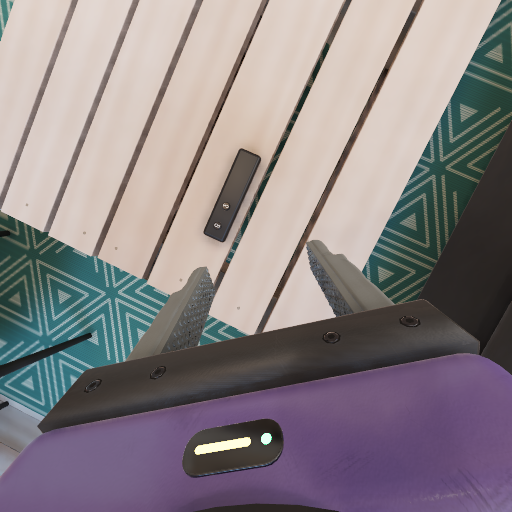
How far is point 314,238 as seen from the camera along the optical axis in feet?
1.358

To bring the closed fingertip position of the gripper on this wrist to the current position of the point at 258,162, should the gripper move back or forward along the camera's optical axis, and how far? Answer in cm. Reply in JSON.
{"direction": "forward", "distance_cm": 21.5}

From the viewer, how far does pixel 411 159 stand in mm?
395

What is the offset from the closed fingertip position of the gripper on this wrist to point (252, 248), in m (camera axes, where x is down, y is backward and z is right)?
(-0.023, -0.237, -0.009)

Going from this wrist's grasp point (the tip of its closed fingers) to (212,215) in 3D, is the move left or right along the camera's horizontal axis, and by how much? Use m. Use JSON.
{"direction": "left", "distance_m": 0.077}

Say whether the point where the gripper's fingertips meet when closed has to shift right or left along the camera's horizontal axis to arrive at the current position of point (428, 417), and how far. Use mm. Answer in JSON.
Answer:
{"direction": "right", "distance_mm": 27}

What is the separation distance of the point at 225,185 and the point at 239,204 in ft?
0.130

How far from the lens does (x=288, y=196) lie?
413 millimetres

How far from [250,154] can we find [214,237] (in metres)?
0.151

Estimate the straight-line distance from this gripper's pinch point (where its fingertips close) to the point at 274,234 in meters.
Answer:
0.240

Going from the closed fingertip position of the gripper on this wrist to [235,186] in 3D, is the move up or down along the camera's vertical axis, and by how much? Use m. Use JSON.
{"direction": "up", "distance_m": 0.126}

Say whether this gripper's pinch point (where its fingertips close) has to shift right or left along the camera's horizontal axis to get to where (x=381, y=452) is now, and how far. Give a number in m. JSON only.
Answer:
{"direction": "right", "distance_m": 0.017}

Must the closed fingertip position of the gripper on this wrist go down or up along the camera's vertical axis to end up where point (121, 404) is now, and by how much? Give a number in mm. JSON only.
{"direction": "down", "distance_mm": 29}

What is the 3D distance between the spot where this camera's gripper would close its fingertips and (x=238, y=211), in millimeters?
245

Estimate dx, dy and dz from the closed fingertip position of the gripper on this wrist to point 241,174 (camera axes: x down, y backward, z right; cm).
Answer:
(-14.6, -21.6, -2.7)

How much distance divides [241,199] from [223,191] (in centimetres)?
3.3

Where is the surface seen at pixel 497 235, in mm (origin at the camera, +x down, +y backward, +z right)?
(-41, -482, 486)

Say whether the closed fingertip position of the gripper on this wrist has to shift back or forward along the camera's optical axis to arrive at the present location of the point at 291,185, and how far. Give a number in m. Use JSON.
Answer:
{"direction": "forward", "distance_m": 0.226}

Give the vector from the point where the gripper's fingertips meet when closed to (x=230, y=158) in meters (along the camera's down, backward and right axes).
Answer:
(-0.179, -0.232, -0.047)

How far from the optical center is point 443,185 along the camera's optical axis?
66.9 centimetres
